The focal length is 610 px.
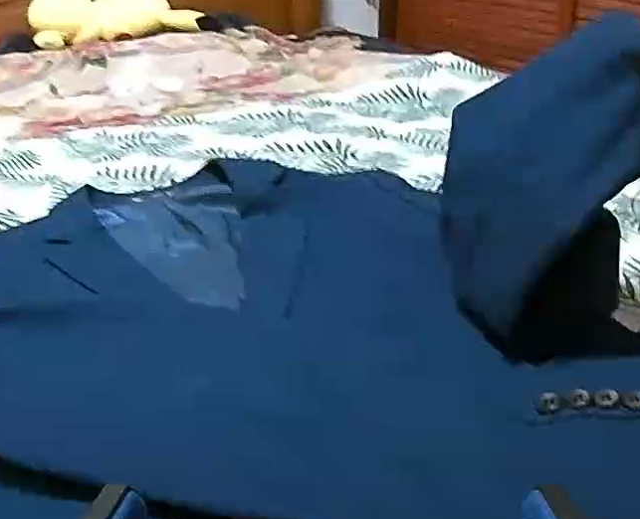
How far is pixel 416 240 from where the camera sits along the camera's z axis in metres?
0.426

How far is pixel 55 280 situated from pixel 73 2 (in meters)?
1.292

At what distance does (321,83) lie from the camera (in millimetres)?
1091

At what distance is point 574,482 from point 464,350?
0.104 metres

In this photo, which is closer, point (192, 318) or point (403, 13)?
point (192, 318)

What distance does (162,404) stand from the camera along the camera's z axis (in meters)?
0.283

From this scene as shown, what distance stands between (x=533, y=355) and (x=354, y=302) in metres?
0.112

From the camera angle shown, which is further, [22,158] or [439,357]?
[22,158]

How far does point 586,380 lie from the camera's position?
0.289 m

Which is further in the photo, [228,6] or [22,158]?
[228,6]

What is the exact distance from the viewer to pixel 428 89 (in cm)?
90.3

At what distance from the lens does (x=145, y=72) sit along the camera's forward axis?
1.295 meters

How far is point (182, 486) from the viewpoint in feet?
0.759

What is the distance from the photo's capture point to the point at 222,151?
716 millimetres

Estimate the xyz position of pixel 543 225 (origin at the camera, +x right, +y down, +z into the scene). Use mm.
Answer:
(108, -19, 284)

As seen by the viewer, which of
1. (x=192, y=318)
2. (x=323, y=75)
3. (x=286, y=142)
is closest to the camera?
(x=192, y=318)

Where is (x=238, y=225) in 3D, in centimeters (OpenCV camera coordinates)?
(-6.5, -2.8, 48.5)

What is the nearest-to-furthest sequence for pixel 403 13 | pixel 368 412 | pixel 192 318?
pixel 368 412
pixel 192 318
pixel 403 13

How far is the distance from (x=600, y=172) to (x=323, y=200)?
268mm

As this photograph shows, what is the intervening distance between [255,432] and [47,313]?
179mm

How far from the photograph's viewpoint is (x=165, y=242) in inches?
18.38

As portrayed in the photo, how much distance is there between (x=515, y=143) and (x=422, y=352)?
0.391 feet

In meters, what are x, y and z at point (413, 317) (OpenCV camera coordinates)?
(0.053, 0.033, 0.347)
